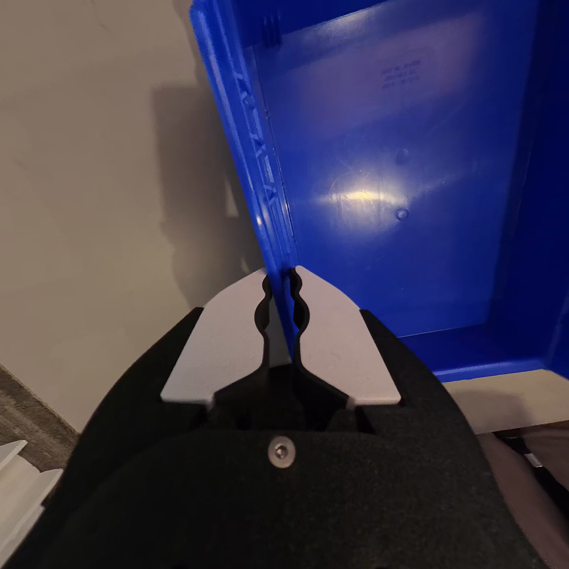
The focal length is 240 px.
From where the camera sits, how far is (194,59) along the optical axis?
160mm

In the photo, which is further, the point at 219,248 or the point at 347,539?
the point at 219,248

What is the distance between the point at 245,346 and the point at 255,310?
0.062ft

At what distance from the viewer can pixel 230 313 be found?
0.09 meters

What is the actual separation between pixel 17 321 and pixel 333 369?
356 millimetres

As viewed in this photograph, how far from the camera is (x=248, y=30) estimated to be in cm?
14.0

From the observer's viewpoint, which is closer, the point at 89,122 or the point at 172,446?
the point at 172,446

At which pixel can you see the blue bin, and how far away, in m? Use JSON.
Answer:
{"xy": [400, 184], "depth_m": 0.188}

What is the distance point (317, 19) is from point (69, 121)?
18.6cm

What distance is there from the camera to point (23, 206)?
0.20 m

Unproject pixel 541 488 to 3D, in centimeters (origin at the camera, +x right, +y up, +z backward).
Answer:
(28.4, -22.6, -26.4)

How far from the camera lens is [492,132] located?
173mm

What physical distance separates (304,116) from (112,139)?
14.6 cm

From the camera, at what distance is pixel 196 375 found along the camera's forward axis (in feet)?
0.23

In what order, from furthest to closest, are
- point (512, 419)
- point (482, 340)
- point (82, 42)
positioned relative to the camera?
point (512, 419)
point (482, 340)
point (82, 42)

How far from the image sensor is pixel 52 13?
151mm

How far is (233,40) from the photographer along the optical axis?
113 mm

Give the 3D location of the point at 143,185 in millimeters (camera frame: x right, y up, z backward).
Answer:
(-115, 81, -195)
